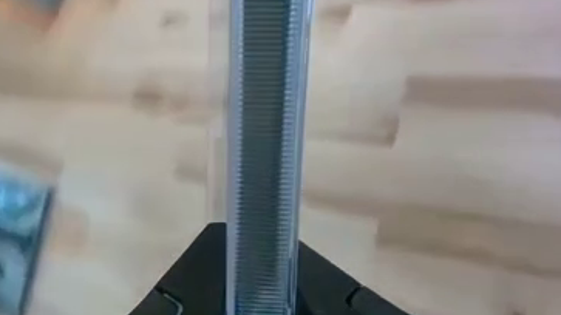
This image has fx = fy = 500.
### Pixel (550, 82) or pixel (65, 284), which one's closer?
Pixel (550, 82) is nearer.

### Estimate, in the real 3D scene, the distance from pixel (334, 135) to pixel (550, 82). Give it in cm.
11.4 cm

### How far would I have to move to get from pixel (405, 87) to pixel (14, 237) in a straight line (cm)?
About 36.6 cm apart.

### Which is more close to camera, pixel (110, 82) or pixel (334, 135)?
Pixel (334, 135) is closer to the camera.

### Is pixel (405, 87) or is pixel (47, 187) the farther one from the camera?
Pixel (47, 187).

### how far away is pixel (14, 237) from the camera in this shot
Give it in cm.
Depth: 44.1 cm.

